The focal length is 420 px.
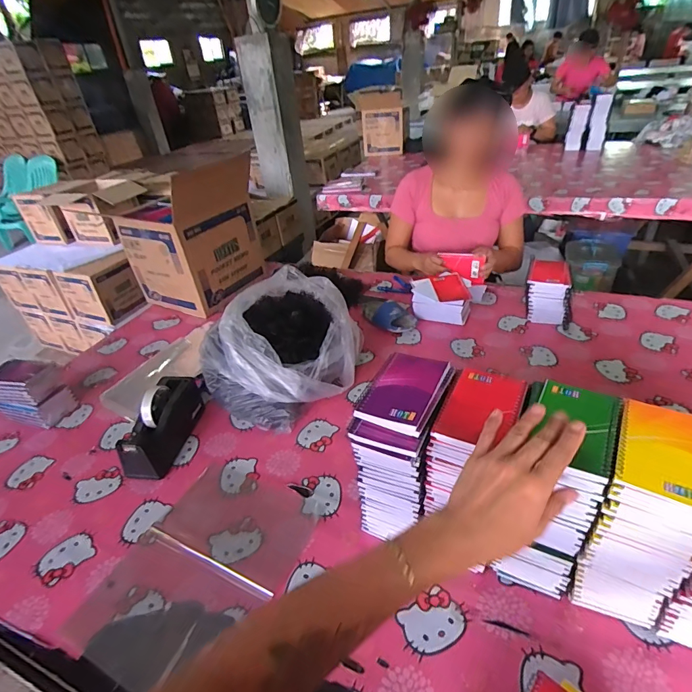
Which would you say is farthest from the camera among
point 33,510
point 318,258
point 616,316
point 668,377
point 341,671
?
point 318,258

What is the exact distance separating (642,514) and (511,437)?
0.506 ft

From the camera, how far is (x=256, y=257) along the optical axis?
1.466 metres

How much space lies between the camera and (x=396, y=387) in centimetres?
53.9

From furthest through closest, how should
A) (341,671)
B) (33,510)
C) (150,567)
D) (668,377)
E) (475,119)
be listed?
1. (475,119)
2. (668,377)
3. (33,510)
4. (150,567)
5. (341,671)

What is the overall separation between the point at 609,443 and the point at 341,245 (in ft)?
8.351

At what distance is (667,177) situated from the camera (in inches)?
82.86

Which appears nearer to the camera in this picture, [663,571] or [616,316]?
[663,571]

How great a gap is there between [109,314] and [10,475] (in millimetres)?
1852

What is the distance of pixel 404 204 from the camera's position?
138.8cm

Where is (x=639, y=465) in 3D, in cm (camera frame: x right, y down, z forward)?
(29.7, 12.1, 42.3)

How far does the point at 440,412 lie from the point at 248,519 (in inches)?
15.90

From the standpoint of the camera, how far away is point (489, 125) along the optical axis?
1215 millimetres

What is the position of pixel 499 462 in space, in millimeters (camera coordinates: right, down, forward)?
(143, 109, 390)

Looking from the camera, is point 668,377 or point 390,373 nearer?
point 390,373

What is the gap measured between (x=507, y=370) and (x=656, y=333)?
0.399m

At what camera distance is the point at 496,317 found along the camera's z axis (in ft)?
3.781

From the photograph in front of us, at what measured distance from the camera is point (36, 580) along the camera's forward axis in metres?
0.669

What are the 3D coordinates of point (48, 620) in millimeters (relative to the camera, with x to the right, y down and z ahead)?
(-441, 407, 620)

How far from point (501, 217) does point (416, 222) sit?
0.895 ft

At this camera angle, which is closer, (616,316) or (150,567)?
(150,567)

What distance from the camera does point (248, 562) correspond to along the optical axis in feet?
2.156

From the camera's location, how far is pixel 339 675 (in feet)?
1.687
